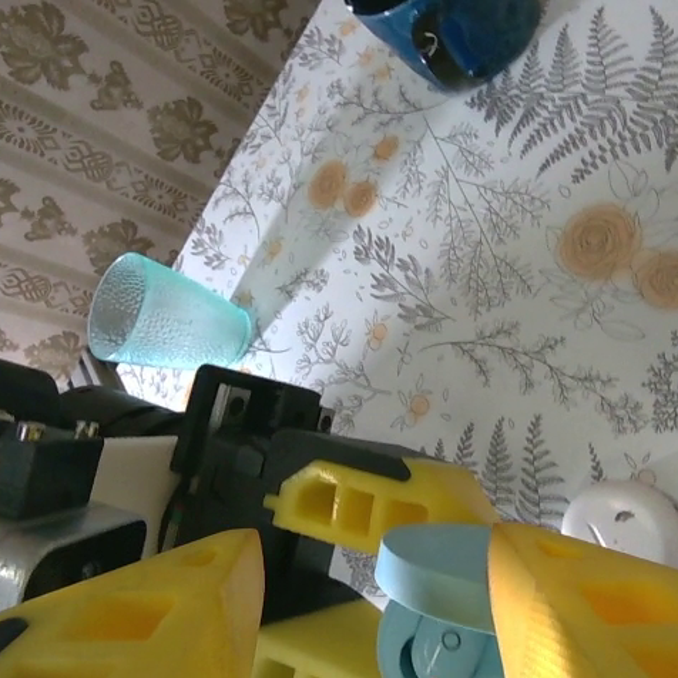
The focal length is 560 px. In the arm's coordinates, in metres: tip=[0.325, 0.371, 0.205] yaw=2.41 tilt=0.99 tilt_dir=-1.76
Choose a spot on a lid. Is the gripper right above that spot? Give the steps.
Lid: at (445, 577)
Going straight down, the gripper lands at: (426, 552)
Offset right in the image ≈ 0.004 m
Offset up in the image ≈ -0.004 m
Image right, in the arm's axes = (cos(yaw), sin(yaw)) = (cos(2.41), sin(2.41)) = (-0.744, 0.668)
Image up, in the arm's axes = (-sin(yaw), cos(yaw)) = (-0.668, -0.744)
Move = offset right × image right + offset up × image up = 0.004 × (-0.744, 0.668) + (-0.004) × (-0.668, -0.744) = (0.000, 0.006) m
New position = tip + move = (0.325, 0.371) + (0.000, 0.006) = (0.325, 0.377) m
Length of the move = √(0.000² + 0.006²) = 0.006 m
Lined up (within 0.02 m)? 0.006 < 0.02, so yes
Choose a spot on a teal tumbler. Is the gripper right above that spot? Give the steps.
Teal tumbler: at (167, 316)
Going straight down, the gripper lands at: (426, 552)
Offset right in the image ≈ -0.255 m
Offset up in the image ≈ 0.148 m
Image right, in the arm's axes = (cos(yaw), sin(yaw)) = (cos(2.41), sin(2.41)) = (-0.744, 0.668)
Image up, in the arm's axes = (-sin(yaw), cos(yaw)) = (-0.668, -0.744)
Move = offset right × image right + offset up × image up = -0.255 × (-0.744, 0.668) + 0.148 × (-0.668, -0.744) = (0.091, -0.280) m
New position = tip + move = (0.325, 0.371) + (0.091, -0.280) = (0.416, 0.091) m
Length of the move = √(0.091² + (-0.280)²) = 0.294 m
Lined up (within 0.02 m)? 0.294 ≥ 0.02, so no
